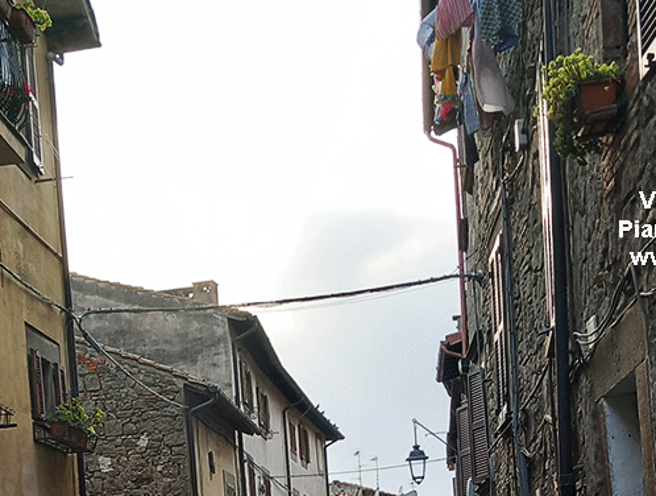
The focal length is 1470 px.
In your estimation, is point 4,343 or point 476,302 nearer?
point 4,343

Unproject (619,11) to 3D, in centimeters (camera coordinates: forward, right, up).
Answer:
(826, 164, 133)

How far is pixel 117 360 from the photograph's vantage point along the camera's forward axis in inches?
1084

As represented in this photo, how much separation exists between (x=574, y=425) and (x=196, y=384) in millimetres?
17177

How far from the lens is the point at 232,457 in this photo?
32026mm

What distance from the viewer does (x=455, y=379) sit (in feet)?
94.9

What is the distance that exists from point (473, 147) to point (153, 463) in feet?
34.8

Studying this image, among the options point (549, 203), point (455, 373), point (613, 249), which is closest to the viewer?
point (613, 249)

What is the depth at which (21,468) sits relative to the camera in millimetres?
14251

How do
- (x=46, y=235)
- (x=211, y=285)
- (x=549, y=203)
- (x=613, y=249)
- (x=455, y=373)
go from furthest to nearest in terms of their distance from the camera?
(x=211, y=285), (x=455, y=373), (x=46, y=235), (x=549, y=203), (x=613, y=249)

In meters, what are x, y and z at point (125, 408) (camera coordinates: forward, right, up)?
(27.70, -3.83, -3.03)

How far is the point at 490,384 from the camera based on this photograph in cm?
1940

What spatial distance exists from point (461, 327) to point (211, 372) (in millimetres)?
8201

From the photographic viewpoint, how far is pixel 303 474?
1697 inches

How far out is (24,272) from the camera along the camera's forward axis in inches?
604

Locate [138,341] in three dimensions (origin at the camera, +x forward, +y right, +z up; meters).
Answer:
(32.12, -4.15, -2.04)

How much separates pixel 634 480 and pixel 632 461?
124 mm

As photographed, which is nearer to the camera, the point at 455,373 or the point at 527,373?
the point at 527,373

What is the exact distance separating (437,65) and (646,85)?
6412mm

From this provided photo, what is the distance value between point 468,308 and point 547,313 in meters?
11.4

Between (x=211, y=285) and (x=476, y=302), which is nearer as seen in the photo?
(x=476, y=302)

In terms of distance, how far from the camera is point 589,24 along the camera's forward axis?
28.7 feet

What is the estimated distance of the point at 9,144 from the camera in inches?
491
